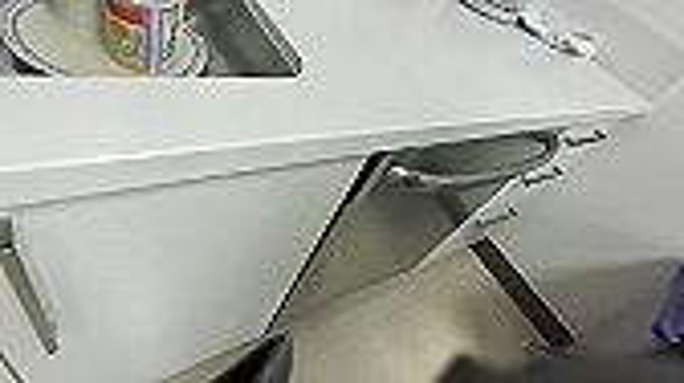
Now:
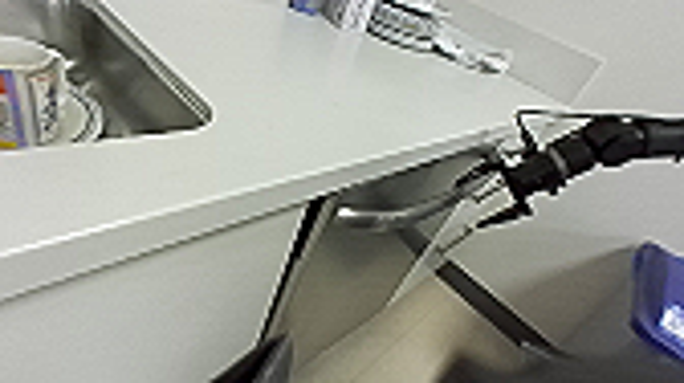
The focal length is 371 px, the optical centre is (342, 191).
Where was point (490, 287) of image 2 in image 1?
[523, 271]
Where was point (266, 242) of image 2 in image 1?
[328, 183]
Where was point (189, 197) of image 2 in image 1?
[281, 135]
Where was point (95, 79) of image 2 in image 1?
[200, 14]
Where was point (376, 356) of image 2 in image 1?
[399, 308]
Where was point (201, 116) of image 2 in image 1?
[293, 67]
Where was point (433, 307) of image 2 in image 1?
[461, 277]
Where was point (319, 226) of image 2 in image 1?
[374, 178]
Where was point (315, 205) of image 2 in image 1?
[372, 160]
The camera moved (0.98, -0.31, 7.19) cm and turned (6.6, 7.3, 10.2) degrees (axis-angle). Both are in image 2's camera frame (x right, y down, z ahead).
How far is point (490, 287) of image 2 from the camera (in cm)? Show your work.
Match in image 1: (523, 271)
Lens distortion: small
With the camera's turn undone = (523, 271) rotated by (-6.6, -7.3, -10.2) degrees = (486, 282)
Disparity in y = 282 − 287 = -5 px, too small to triangulate
Depth ≈ 154.1 cm
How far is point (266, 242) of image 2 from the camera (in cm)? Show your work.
Match in image 1: (328, 183)
Lens distortion: small
With the camera's turn undone = (328, 183) rotated by (-6.6, -7.3, -10.2) degrees = (283, 233)
Disparity in x = 283 − 266 = 17 px
Pixels from centre = 283 − 342 = -59 px
Depth = (focal length × move right − pixels from centre × move ahead) ÷ disparity = (371 × 0.98 − (-59) × 7.19) ÷ 17 = (363.58 − (-424.21)) ÷ 17 = 787.79 ÷ 17 = 46.3 cm
